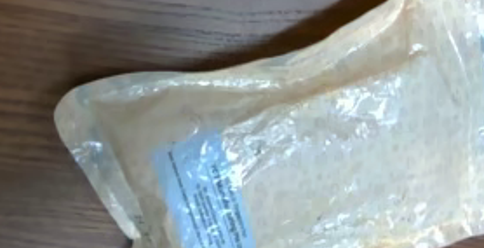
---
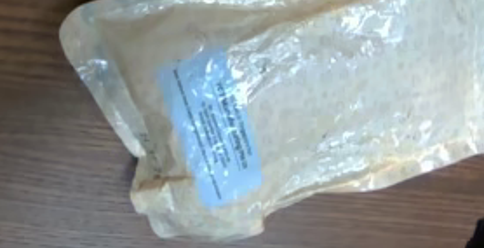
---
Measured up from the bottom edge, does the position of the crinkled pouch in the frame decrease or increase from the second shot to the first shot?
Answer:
decrease
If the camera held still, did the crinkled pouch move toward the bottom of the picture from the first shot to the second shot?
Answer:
no
